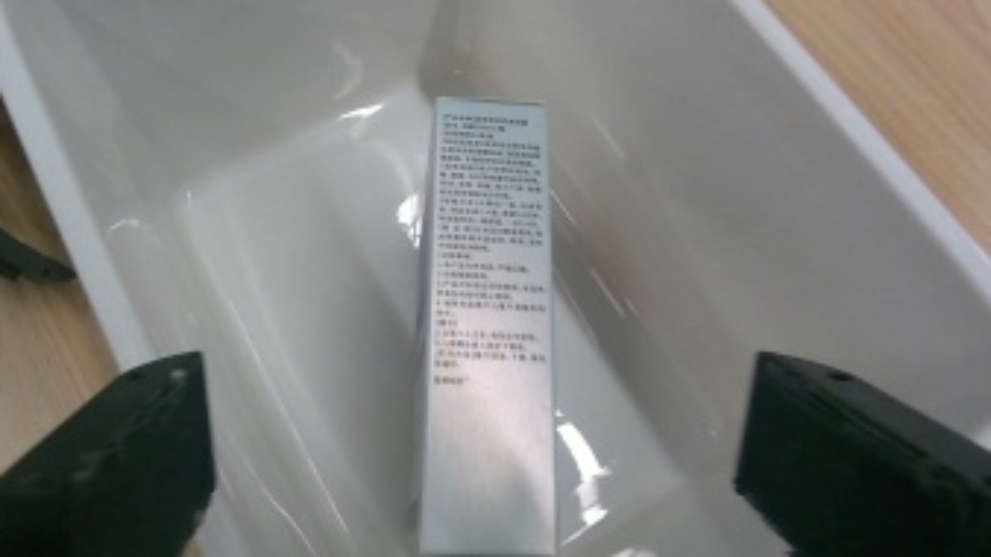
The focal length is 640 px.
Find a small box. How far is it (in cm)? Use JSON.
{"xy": [488, 323], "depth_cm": 16.7}
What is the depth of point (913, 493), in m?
0.066
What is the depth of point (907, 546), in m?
0.067
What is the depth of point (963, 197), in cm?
29.4
